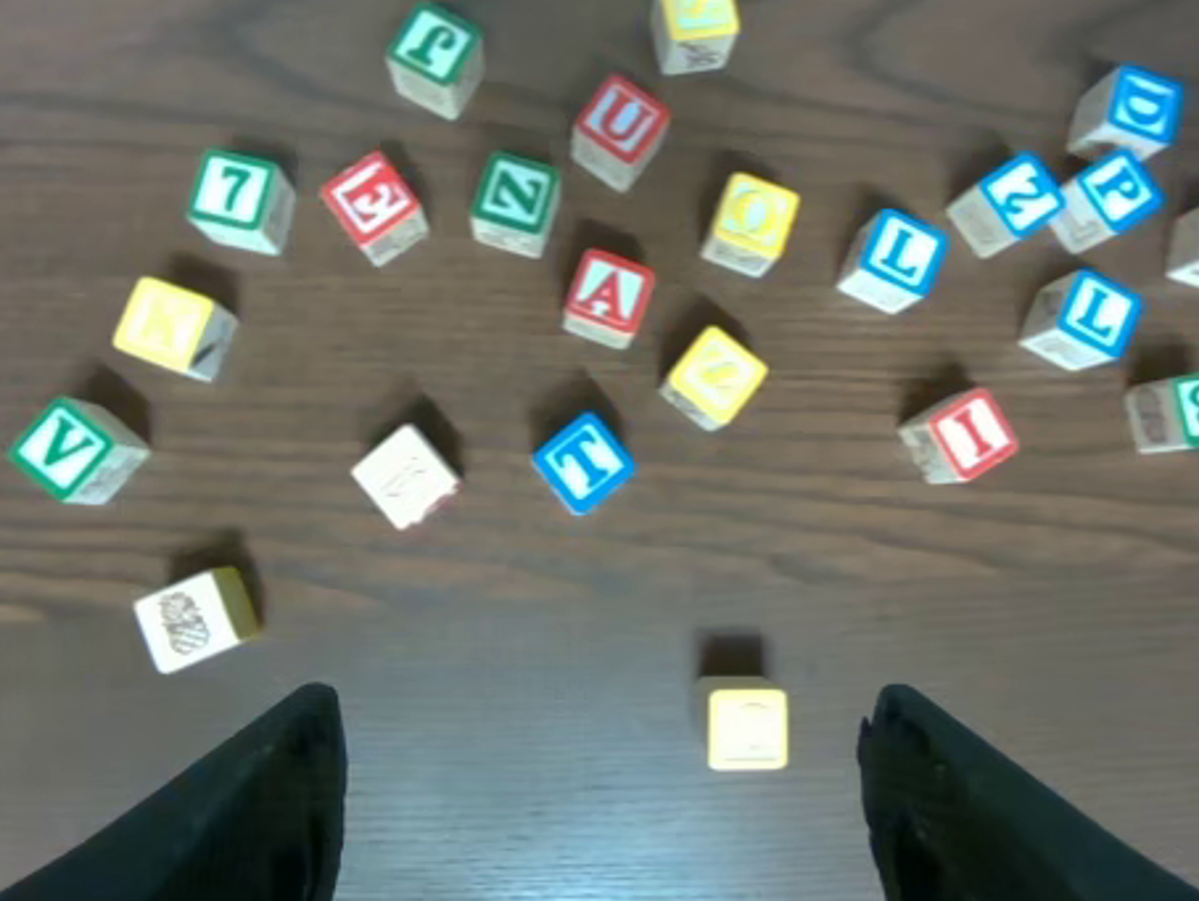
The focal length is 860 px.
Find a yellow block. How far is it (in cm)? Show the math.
Pixel: (701, 6)
Edges: (664, 11), (731, 0)
Span in pixels = √((731 − 664)² + (11 − 0)²) = 68 px
Real span ≈ 3.0 cm
Distance from the camera = focal length × real span ÷ span in pixels = 860 × 3.0 ÷ 68 = 37.9 cm
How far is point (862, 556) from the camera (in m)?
0.374
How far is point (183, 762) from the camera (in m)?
0.344
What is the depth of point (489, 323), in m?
0.373
